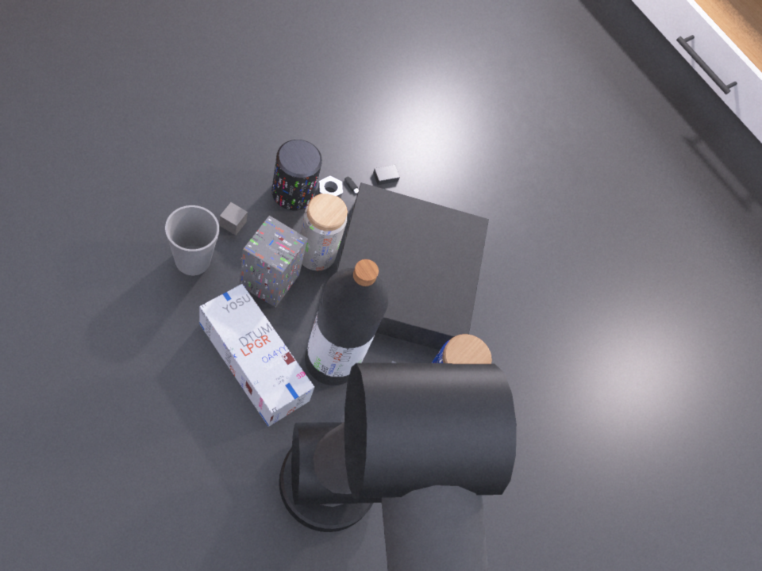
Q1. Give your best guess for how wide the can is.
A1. Roughly 0.07 metres.

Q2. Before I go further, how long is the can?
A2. Roughly 0.12 metres.

